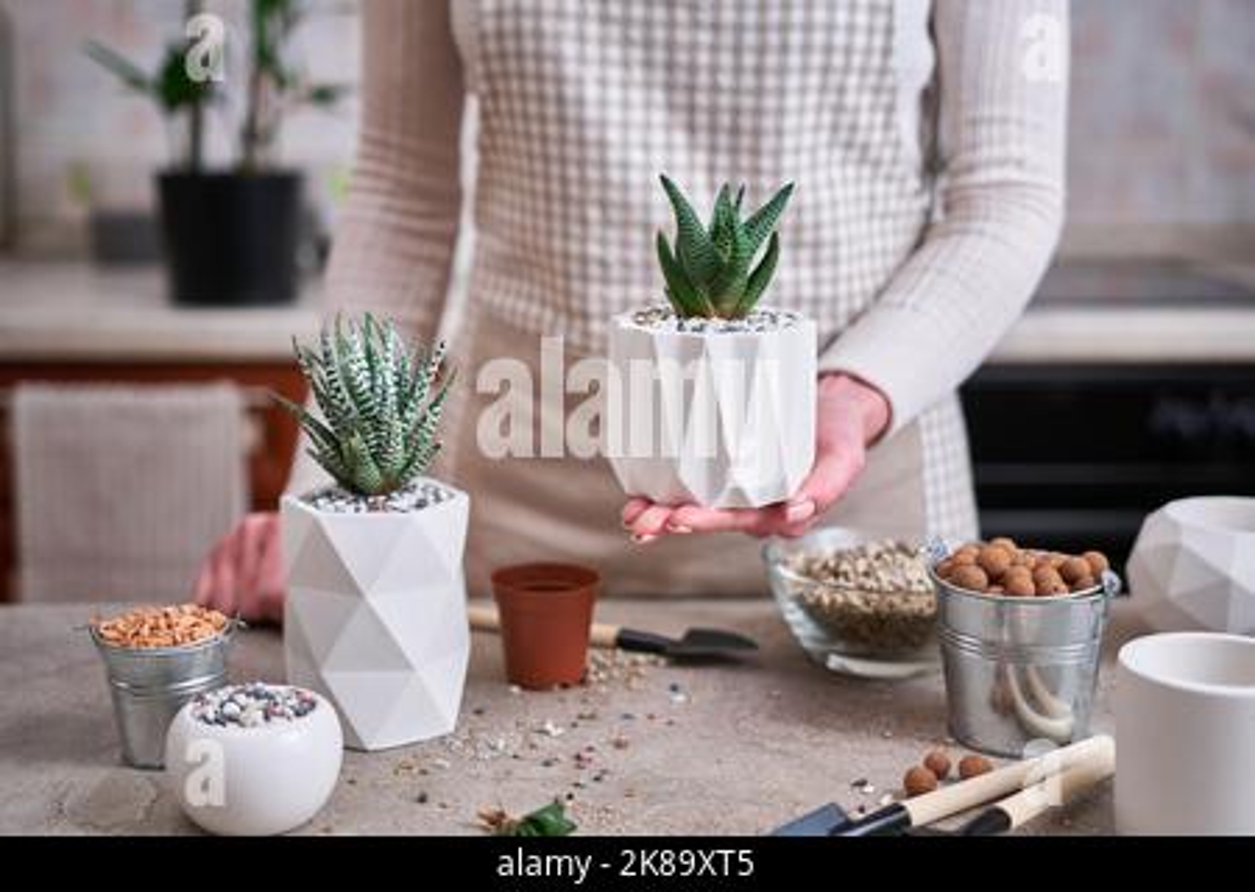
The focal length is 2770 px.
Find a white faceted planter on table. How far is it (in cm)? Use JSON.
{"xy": [380, 617], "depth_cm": 154.5}
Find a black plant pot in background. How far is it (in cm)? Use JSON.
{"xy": [232, 238], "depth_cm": 283.5}
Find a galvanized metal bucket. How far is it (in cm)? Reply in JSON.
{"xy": [1019, 664], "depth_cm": 153.5}
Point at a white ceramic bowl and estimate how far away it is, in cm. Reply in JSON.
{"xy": [255, 770], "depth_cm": 143.1}
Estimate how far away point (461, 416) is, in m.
2.052
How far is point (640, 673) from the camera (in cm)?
168.9
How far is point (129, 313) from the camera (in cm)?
280.5
